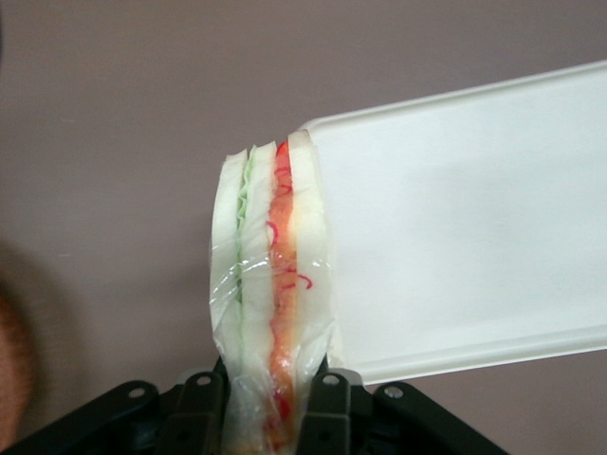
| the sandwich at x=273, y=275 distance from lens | 5.1 in |
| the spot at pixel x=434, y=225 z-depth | 14.1 in |
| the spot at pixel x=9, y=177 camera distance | 15.3 in |
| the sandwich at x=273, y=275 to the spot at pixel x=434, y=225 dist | 10.6 in |
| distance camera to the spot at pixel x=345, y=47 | 13.9 in |
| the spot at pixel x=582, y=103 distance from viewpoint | 13.5 in |
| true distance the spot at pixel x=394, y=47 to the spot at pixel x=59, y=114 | 13.6 in |
